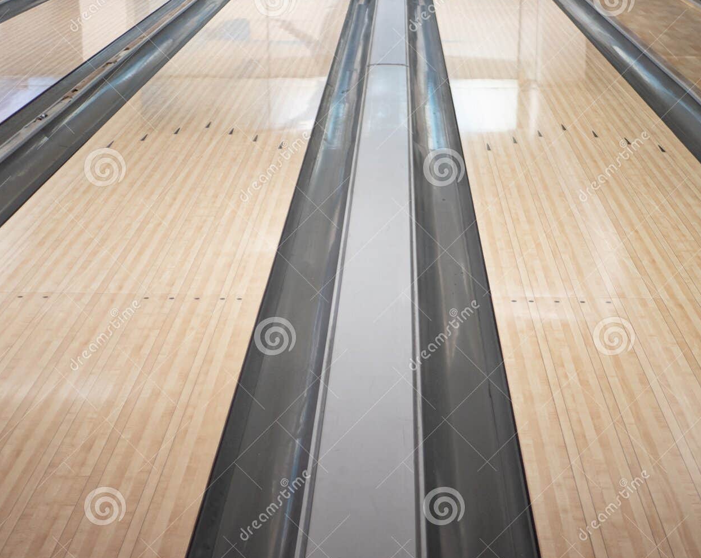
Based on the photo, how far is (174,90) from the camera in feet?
12.0

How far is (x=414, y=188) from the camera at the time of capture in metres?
2.68

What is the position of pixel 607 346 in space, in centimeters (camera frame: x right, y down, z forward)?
(55, 14, 188)

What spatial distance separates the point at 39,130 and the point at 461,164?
58.9 inches

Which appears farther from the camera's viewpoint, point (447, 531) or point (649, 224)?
point (649, 224)

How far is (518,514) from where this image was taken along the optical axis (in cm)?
147

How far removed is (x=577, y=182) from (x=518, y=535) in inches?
60.1

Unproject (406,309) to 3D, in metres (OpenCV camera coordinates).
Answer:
(0.13, 0.07, 2.01)

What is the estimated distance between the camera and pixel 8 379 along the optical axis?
69.6 inches

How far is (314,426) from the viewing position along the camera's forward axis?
1.67 m

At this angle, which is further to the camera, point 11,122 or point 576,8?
point 576,8

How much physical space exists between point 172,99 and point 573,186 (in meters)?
1.70

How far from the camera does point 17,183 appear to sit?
273 centimetres

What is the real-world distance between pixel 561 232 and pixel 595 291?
334 millimetres

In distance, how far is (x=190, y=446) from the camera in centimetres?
158

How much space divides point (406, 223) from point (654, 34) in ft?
8.40

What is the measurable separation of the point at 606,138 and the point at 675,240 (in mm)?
844

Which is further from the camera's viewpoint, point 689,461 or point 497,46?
point 497,46

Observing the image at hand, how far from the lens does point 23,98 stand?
138 inches

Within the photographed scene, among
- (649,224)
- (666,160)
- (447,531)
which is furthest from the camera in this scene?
(666,160)

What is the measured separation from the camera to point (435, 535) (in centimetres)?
145

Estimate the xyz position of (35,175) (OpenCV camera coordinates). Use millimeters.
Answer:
(-989, -324, 2789)

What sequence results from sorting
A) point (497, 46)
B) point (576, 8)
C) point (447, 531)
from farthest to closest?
point (576, 8), point (497, 46), point (447, 531)
